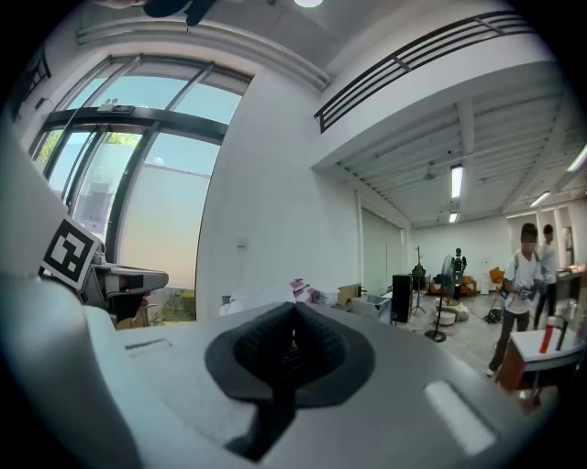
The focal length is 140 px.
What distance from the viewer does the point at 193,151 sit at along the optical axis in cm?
120.8

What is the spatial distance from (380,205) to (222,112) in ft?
11.447

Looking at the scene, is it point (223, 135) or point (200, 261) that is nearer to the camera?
point (200, 261)

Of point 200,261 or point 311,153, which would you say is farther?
point 311,153

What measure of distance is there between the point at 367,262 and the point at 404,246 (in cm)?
279.1

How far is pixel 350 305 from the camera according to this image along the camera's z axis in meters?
1.816

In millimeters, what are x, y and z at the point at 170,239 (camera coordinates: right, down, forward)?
(-1173, 55, 1048)

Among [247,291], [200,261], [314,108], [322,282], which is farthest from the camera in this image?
[314,108]

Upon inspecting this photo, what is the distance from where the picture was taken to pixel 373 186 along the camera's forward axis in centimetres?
251.4

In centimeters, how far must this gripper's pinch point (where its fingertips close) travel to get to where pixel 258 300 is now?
58.3

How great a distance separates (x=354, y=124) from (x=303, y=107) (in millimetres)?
1327

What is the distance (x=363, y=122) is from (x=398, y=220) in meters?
3.633

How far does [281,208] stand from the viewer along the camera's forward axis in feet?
4.745

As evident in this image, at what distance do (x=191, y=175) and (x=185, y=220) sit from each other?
1.600ft

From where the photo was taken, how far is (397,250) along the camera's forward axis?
392.6 cm

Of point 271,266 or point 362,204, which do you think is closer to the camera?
point 271,266

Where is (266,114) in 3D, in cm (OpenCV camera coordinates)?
(-36.5, -154.6, 145.5)

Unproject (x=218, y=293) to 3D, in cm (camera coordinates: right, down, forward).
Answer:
(-62.9, 49.8, 101.6)

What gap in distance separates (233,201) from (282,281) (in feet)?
2.988

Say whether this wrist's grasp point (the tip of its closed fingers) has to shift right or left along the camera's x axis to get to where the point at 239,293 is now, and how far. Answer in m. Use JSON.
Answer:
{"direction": "left", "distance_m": 0.261}

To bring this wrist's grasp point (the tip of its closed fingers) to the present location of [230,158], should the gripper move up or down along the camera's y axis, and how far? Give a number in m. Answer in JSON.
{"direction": "up", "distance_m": 0.791}

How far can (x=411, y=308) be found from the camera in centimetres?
232.2

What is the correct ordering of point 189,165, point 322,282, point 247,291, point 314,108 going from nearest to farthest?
point 247,291
point 189,165
point 322,282
point 314,108

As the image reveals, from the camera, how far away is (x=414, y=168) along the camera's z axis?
1741mm

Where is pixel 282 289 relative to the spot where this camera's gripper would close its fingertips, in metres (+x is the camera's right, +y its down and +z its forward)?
(-0.055, 0.243, 0.602)

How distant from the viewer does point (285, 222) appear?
57.52 inches

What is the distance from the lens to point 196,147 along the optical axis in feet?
4.040
